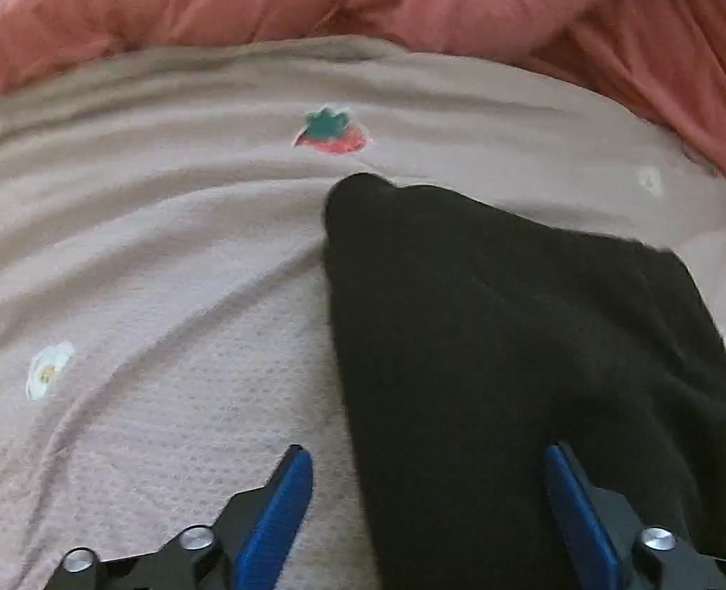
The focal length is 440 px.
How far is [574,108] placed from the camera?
361 millimetres

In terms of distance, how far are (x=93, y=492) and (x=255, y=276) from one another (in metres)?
0.129

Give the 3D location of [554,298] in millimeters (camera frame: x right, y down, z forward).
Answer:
(79, 0, 170)

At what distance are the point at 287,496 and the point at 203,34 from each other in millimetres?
386

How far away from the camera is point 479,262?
0.584 ft

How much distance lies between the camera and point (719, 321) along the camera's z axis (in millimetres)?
230

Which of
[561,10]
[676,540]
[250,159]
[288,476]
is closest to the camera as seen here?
[676,540]

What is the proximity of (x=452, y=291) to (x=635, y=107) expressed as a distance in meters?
0.414

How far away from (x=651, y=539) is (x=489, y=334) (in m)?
0.093

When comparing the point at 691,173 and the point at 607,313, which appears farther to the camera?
the point at 691,173

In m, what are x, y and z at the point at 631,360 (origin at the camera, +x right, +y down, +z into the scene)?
(0.105, 0.024, 0.147)

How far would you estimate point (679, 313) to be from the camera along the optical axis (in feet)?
0.612

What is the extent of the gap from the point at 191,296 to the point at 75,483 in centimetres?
10.6

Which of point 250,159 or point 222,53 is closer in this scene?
point 250,159

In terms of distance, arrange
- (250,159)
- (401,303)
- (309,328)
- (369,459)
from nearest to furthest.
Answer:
(369,459), (401,303), (309,328), (250,159)

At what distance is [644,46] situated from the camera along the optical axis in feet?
1.141

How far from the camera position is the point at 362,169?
277 millimetres

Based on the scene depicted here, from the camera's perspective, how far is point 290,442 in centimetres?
16.5

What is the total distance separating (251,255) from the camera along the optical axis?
0.738ft

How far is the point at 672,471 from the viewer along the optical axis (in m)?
0.106

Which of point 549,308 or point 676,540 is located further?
point 549,308

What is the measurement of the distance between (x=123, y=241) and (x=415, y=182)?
182 millimetres

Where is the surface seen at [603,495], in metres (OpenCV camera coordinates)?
(0.052, 0.043, 0.077)
